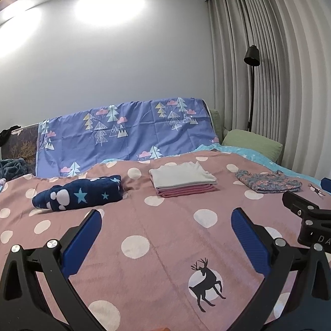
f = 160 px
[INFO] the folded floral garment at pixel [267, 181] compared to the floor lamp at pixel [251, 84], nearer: the folded floral garment
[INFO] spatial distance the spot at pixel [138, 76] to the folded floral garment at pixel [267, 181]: 129.3 cm
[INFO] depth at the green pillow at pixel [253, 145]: 101.3 cm
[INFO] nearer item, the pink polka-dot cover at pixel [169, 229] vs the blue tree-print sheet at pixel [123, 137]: the pink polka-dot cover
